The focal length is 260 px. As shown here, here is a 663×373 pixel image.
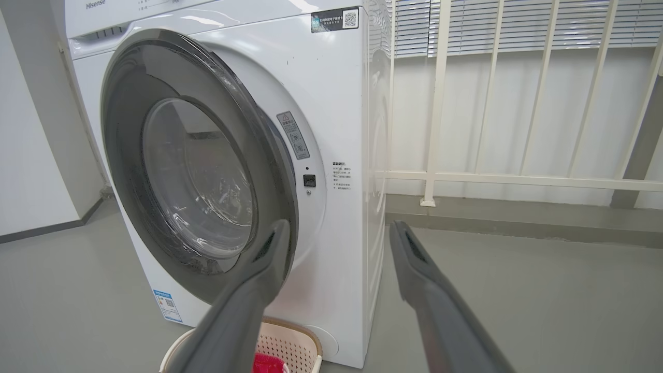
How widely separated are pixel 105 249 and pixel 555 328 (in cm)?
187.9

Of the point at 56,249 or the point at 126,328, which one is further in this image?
the point at 56,249

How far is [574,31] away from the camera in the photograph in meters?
0.950

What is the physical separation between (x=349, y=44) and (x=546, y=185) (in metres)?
1.310

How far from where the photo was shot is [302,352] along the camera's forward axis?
1.874 feet

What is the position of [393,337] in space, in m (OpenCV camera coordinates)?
(0.177, 0.363, 0.708)

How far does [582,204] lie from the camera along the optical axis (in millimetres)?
1277

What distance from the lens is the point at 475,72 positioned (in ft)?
3.911

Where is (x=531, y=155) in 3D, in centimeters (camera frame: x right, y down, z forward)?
(99.3, -26.2, 122.5)

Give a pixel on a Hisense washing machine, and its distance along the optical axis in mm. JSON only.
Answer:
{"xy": [341, 103], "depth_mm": 382}

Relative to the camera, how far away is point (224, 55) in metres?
0.417

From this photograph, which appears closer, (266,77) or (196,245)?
(266,77)

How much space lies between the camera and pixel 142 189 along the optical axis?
0.555 metres

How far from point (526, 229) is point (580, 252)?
21.1 cm

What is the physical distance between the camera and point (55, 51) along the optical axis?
4.880 ft

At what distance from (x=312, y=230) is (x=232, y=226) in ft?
0.653

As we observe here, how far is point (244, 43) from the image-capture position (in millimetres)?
389

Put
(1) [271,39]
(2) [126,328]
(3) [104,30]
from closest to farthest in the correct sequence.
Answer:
(1) [271,39] < (3) [104,30] < (2) [126,328]
